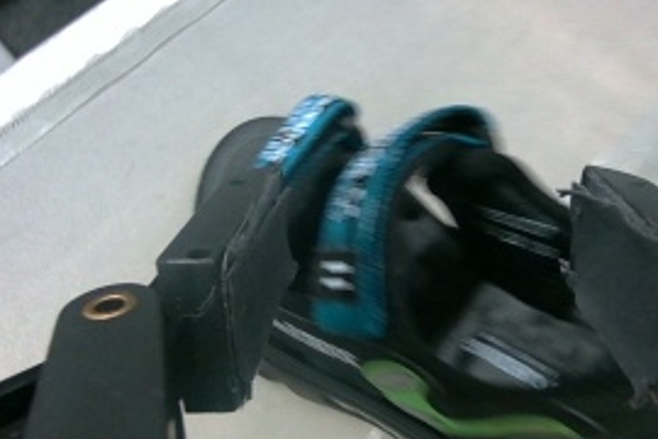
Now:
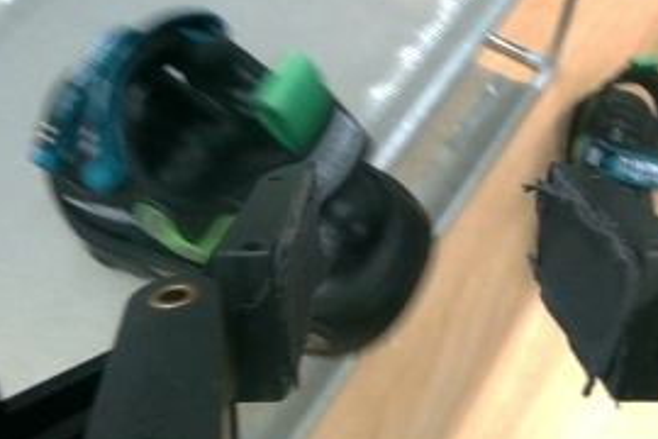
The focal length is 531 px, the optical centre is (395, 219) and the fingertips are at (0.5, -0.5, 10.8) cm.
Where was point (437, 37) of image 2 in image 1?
[654, 141]
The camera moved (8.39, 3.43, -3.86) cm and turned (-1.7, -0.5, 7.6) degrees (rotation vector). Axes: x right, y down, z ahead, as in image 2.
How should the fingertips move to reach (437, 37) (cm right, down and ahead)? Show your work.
Match in image 1: (654, 141)
Lens distortion: small
Without the rotation = (654, 141) rotated by (1.7, 0.5, -7.6) degrees = (647, 90)
Parallax in x = 647 - 437 = 210 px
Pixels from centre = 647 - 395 = 252 px
Depth = (focal length × move right - pixels from centre × move ahead) / parallax = (531 × 8.39 - 252 × (-3.86)) / 210 = (4455.09 - (-972.72)) / 210 = 5427.81 / 210 = 25.8 cm
Right of the camera = (x - centre x) × depth / focal length = (437 - 395) × 25.8 / 531 = 2.0 cm
Down from the camera = (y - centre y) × depth / focal length = (37 - 219) × 25.8 / 531 = -8.8 cm
Offset = (right, down, depth) - fingertips = (2.0, -8.8, 25.8) - (0.5, -0.5, 10.8) = (1.5, -8.3, 15.0) cm
Between the fingers? no
